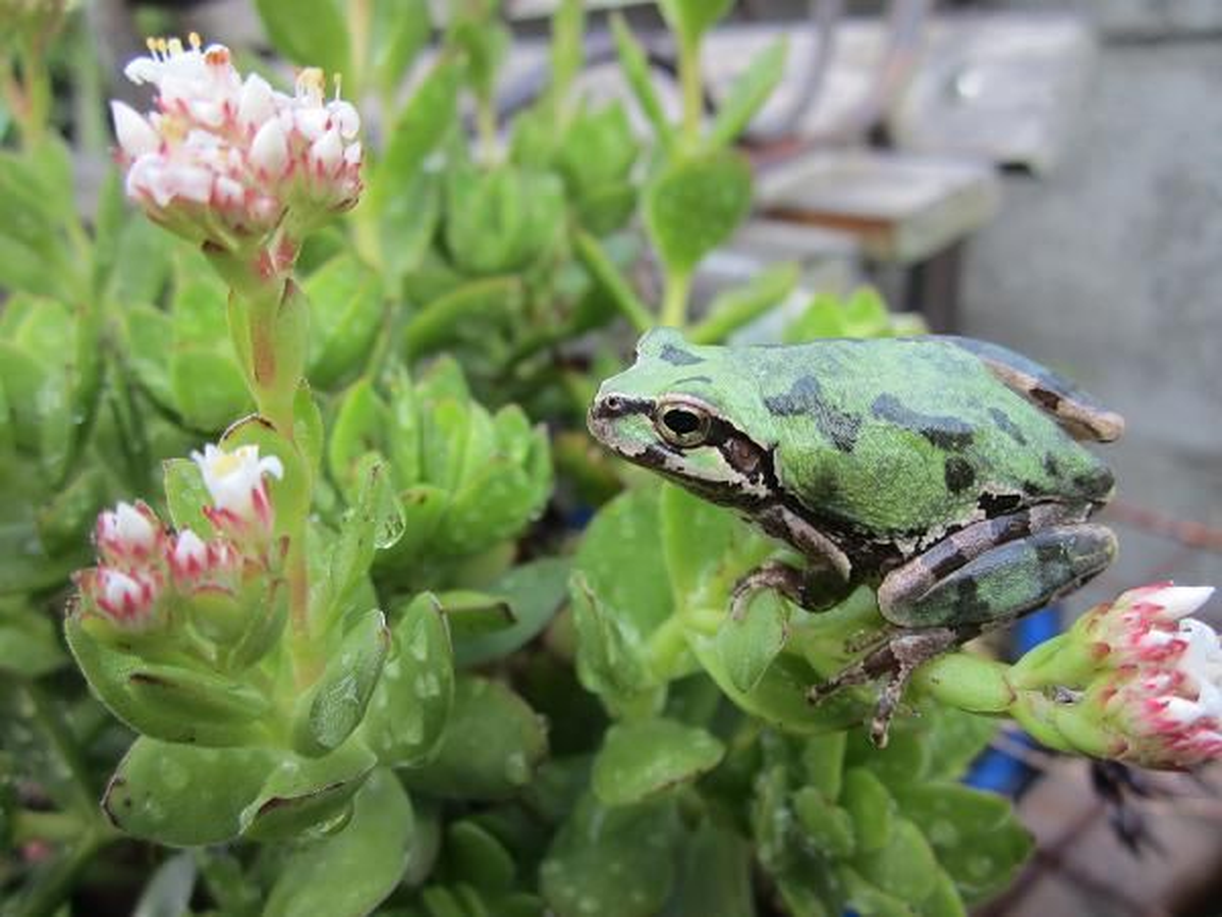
Between the frog at pixel [880, 479] and the flower cluster at pixel [235, 147], the one closer to the camera is the flower cluster.
Measured from the camera, the spot at [485, 754] is 13.8 cm away.
For the spot at [225, 693] versus the spot at [29, 378], the deeper object is the spot at [29, 378].
